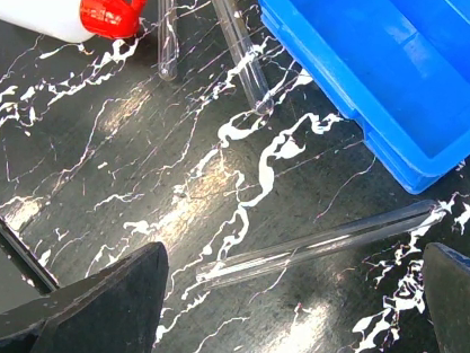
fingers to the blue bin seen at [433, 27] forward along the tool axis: 20.9 centimetres
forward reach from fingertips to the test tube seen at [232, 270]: 8.8 centimetres
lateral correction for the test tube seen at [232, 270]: Left by 4.7 centimetres
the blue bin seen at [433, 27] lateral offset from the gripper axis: Right by 9.8 centimetres
